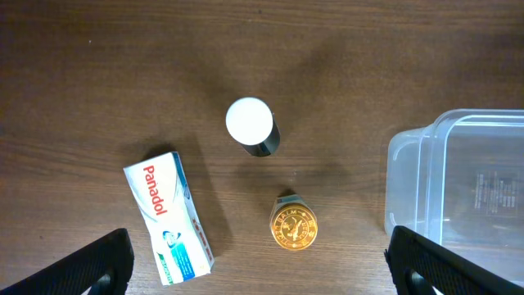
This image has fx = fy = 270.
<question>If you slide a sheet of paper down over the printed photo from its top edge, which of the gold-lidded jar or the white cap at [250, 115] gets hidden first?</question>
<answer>the white cap</answer>
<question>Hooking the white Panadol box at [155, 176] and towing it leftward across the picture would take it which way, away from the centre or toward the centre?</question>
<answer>away from the centre</answer>
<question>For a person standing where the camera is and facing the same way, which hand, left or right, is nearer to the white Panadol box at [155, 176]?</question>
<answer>left</answer>
